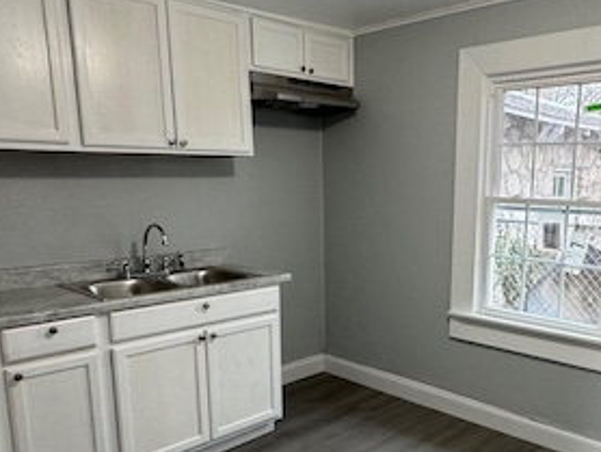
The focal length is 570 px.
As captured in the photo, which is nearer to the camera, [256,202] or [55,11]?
[55,11]

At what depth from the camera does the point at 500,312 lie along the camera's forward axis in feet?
9.90

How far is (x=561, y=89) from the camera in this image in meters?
2.74

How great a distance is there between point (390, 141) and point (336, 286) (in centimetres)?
109

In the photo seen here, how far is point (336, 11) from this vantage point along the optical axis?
10.8ft

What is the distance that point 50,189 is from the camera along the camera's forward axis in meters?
2.99

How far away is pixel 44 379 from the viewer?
2.38 metres

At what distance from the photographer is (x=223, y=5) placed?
3143mm

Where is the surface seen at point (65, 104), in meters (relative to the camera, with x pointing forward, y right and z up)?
(2.70, -0.95, 0.49)

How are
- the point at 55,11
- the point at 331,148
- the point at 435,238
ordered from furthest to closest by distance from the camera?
1. the point at 331,148
2. the point at 435,238
3. the point at 55,11

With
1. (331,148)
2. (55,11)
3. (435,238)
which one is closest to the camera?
(55,11)

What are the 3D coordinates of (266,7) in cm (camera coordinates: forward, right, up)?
(325, -13, 114)

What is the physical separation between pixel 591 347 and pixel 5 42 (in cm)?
284

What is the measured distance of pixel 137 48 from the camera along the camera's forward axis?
288 centimetres

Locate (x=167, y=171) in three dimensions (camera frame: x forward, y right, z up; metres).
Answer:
(3.35, -0.68, 0.27)

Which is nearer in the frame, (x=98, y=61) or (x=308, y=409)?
(x=98, y=61)

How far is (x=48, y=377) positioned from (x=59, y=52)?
4.40ft

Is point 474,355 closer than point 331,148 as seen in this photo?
Yes

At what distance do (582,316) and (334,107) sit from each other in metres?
1.88

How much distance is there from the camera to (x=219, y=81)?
3.13 m

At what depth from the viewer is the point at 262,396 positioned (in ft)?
9.90

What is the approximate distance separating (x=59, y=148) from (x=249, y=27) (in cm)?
120

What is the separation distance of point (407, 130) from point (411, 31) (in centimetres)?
55
